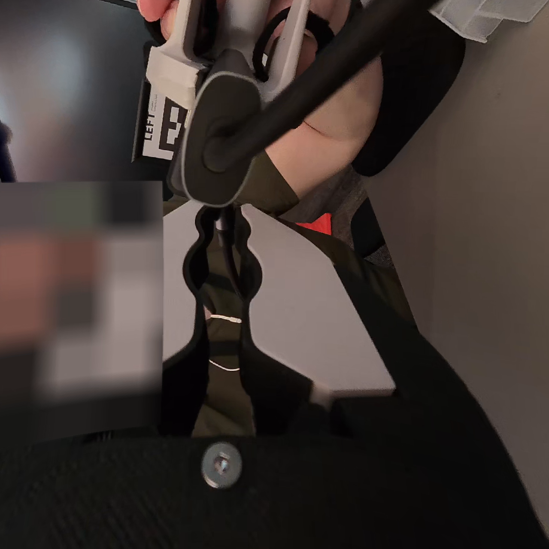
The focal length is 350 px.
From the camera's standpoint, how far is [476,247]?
0.312m

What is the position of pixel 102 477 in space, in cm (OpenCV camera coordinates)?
(-2.5, 2.8, 5.0)

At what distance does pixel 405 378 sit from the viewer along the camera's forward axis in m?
0.074

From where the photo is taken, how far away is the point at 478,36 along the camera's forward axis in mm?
271

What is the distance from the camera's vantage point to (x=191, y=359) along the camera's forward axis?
7.2cm

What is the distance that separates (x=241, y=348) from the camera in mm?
78

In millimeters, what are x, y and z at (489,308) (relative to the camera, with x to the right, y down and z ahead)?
(160, 22, 300)

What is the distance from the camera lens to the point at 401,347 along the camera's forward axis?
0.260ft

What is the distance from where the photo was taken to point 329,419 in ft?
0.224

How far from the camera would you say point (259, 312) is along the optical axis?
3.26 inches

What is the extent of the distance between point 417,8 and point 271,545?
0.062 m

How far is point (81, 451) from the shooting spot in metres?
0.053

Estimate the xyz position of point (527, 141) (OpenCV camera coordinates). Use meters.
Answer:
(0.183, -0.102, 0.274)
